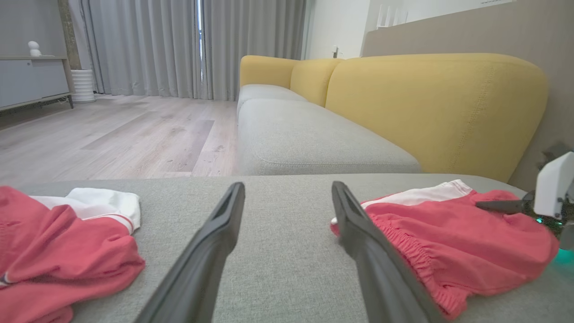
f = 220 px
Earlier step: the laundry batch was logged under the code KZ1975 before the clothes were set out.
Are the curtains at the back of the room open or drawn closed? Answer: Drawn almost fully closed
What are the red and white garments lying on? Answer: The grey sofa seat
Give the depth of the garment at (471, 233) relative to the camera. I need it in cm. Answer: 24.1
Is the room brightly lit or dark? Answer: Brightly lit
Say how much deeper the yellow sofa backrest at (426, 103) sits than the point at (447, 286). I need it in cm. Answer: 56.0
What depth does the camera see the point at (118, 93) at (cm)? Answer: 310.1
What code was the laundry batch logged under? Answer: The laundry batch was logged under the code KZ1975.
